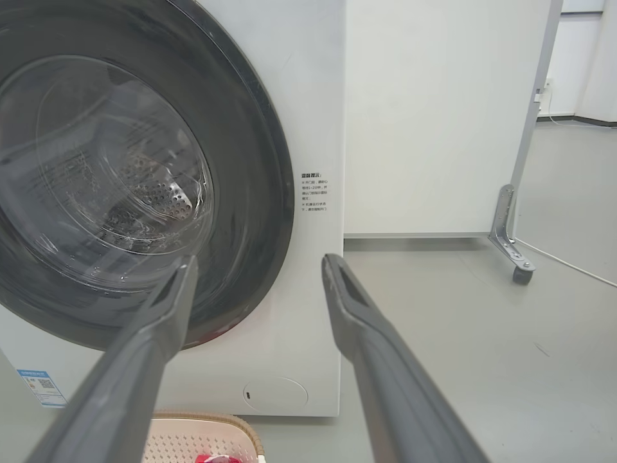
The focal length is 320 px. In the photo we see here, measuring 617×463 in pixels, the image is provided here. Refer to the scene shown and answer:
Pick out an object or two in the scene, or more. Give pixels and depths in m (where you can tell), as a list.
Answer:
- white cable (598, 277)
- basket (200, 437): 0.469 m

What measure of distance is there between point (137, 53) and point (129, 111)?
7.7 centimetres

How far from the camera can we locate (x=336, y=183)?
1.312 ft

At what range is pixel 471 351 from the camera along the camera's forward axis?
30.37 inches

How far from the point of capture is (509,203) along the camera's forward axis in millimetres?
1080

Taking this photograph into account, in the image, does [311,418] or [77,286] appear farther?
[311,418]

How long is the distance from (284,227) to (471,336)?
670mm

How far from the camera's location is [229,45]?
1.036 feet

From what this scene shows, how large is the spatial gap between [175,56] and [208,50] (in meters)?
0.039

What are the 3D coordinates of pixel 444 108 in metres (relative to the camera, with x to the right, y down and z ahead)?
(0.384, -0.351, 0.973)

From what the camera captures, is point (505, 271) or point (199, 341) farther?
point (505, 271)

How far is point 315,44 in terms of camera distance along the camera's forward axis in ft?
1.120

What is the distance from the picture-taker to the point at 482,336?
0.815m

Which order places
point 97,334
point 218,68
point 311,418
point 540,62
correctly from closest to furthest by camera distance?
1. point 218,68
2. point 97,334
3. point 311,418
4. point 540,62

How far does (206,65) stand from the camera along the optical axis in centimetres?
32.2

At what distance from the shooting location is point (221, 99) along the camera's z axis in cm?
33.8

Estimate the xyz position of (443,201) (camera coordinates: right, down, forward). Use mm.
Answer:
(431, -95, 1085)

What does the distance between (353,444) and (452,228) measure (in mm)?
789
